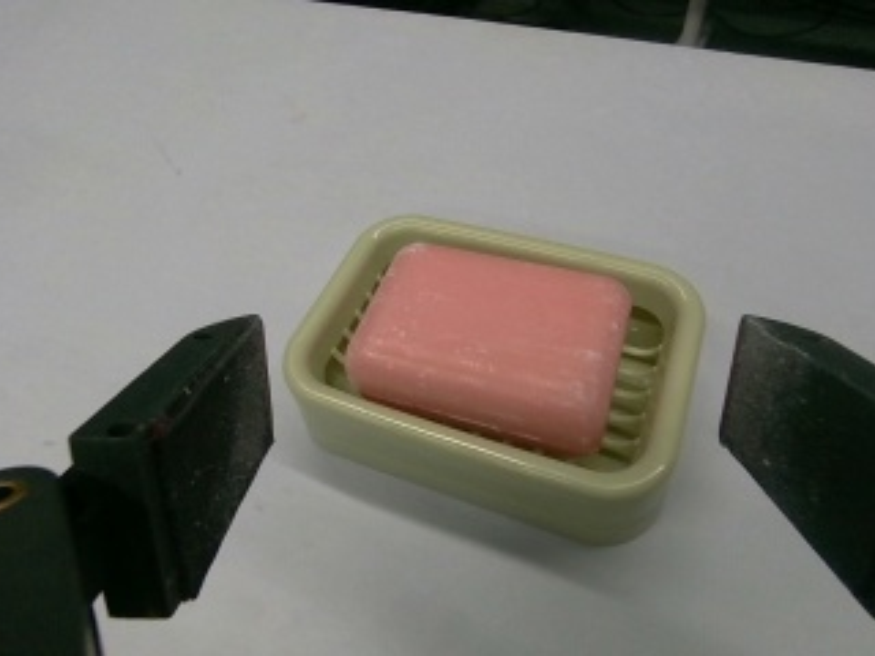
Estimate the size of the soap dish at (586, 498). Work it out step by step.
Physical size: about 12.1 cm
Edge pixels: (314, 302), (682, 424)
Size in pixels = sqrt((682 - 314)^2 + (424 - 302)^2) = 388 px
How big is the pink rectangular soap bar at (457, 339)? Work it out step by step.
Physical size: about 7.4 cm
Edge pixels: (363, 319), (615, 373)
Size in pixels = sqrt((615 - 363)^2 + (373 - 319)^2) = 258 px
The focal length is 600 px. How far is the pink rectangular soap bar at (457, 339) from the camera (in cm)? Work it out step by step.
Distance from the camera = focal length * physical size / size in pixels = 600 * 7.4 / 258 = 17.2 cm
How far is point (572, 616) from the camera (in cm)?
16.5
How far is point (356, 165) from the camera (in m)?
0.297
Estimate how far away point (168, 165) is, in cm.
31.5
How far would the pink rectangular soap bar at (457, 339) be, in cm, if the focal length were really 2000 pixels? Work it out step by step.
Distance from the camera = focal length * physical size / size in pixels = 2000 * 7.4 / 258 = 57.4 cm
